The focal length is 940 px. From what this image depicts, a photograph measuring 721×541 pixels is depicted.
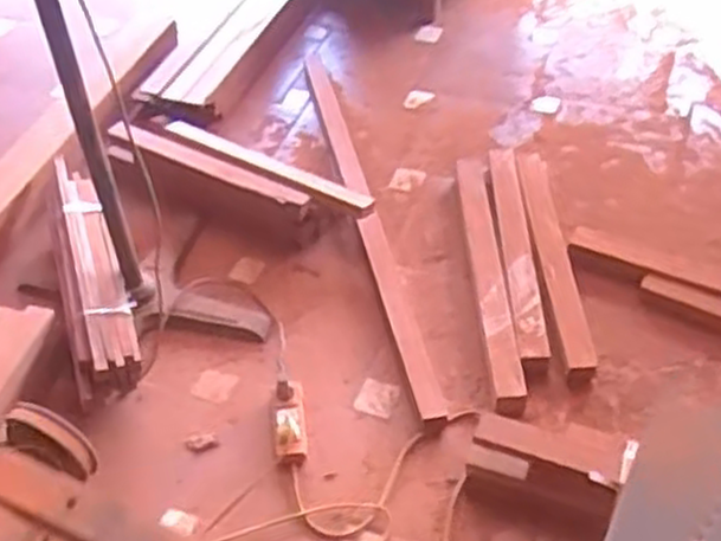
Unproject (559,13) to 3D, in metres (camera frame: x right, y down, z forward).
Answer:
(0.567, -0.735, 2.758)

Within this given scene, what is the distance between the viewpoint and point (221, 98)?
2.382 m

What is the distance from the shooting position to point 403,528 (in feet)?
5.100

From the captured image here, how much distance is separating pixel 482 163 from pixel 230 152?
1.899 ft

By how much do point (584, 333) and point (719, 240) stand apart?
430mm

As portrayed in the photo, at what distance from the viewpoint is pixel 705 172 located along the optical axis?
2.216 meters

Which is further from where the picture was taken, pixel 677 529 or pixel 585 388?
pixel 585 388

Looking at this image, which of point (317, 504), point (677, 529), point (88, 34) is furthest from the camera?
point (88, 34)

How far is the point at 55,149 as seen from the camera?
2.052m

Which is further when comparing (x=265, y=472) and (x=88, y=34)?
(x=88, y=34)

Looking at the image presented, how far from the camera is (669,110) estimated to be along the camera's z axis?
2370 millimetres

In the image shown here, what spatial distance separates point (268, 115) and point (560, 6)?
0.991m

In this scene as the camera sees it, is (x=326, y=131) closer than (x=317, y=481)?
No

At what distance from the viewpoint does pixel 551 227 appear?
79.52 inches

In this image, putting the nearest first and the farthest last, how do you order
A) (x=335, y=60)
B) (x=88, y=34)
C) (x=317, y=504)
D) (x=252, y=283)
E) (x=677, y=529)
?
(x=677, y=529), (x=317, y=504), (x=252, y=283), (x=88, y=34), (x=335, y=60)

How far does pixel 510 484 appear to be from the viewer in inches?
60.62

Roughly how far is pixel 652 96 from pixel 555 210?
560 mm

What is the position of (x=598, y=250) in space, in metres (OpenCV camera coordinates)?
(0.492, -0.041, 1.982)

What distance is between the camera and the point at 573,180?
7.042 ft

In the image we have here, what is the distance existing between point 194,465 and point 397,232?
694mm

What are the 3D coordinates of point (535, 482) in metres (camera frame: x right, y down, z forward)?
(0.281, 0.342, 1.524)

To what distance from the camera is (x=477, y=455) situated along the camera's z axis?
1.562 m

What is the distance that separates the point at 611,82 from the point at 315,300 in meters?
1.070
